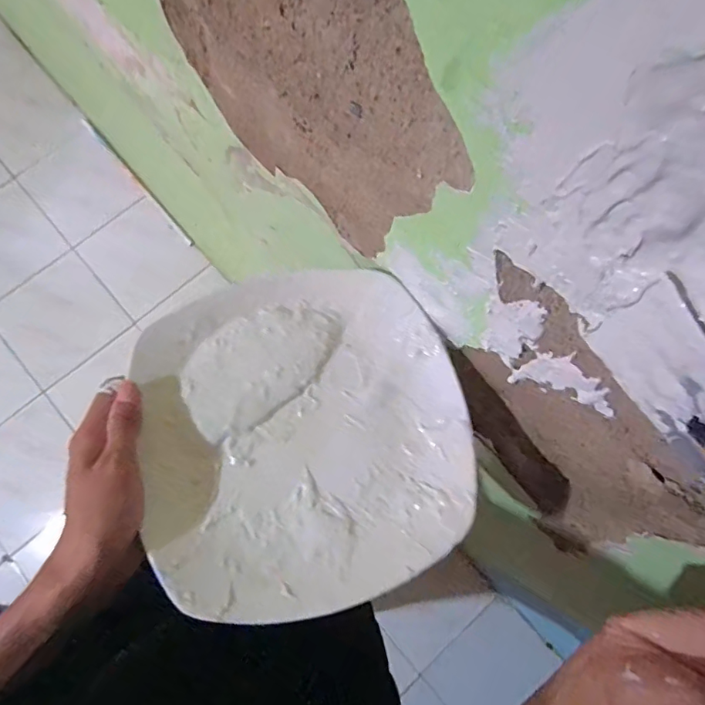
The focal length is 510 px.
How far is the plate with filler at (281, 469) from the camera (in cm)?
36.2
